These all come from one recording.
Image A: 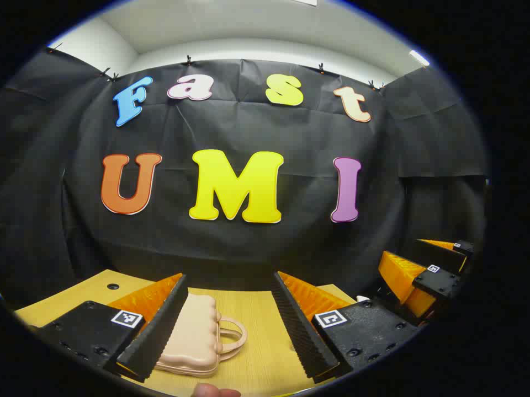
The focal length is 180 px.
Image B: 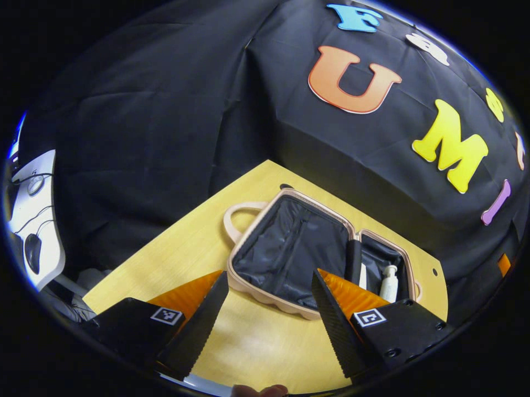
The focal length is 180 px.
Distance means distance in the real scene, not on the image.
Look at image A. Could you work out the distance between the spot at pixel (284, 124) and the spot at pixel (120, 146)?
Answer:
26.9 in
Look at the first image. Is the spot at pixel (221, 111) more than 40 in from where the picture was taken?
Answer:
Nope
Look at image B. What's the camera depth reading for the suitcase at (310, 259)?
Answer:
11.3 in
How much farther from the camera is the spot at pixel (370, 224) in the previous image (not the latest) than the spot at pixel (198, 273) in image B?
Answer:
18.0 in
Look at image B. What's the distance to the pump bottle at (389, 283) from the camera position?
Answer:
12.1 in
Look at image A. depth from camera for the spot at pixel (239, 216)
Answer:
23.5 in
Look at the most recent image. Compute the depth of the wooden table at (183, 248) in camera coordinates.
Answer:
10.5 in
